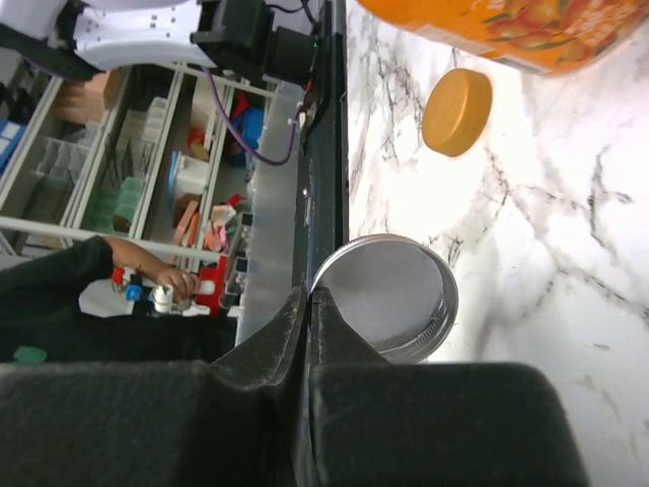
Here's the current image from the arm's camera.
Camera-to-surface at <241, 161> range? Depth: 247.4 centimetres.
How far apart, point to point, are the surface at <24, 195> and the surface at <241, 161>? It comes to 113.1 centimetres.
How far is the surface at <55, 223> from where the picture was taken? 196.4 centimetres.
